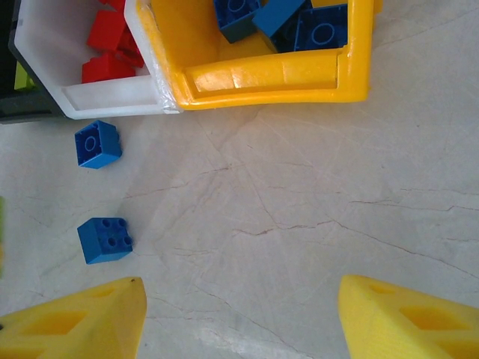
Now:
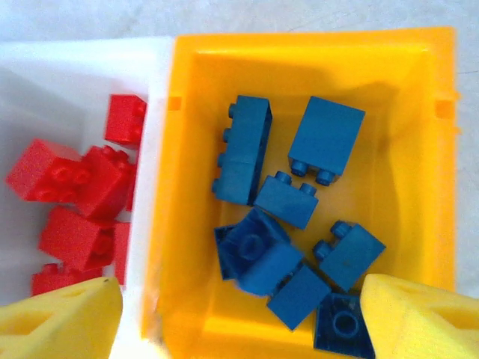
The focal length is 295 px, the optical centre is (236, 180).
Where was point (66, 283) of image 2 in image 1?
[105, 63]
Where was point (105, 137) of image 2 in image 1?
out of view
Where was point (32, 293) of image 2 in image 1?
[83, 77]
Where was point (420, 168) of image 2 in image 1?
out of view
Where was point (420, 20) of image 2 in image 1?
out of view
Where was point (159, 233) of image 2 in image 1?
out of view
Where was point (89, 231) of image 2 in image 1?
[121, 19]
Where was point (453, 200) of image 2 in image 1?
out of view
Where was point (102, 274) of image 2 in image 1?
[134, 72]
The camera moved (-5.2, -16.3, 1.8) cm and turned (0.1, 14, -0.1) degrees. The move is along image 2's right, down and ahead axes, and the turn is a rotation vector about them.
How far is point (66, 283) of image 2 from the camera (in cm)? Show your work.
Same point in image 1: (105, 63)
Lens distortion: small
With the camera's turn undone = (105, 63) rotated by (-0.1, -14, 0.1) degrees = (6, 45)
Shift in y = 45 - 283 = -238 px
Pixels from centre = 45 - 180 = -135 px
Depth = (focal length * move down - pixels from centre * move ahead) / shift = (295 * (-16.3) - (-135) * 1.8) / (-238) = (-4808.5 - (-243)) / (-238) = -4565.5 / (-238) = 19.2 cm
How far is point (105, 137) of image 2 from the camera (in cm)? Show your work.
Same point in image 1: out of view, so can't triangulate
Depth by eye: about 19.5 cm
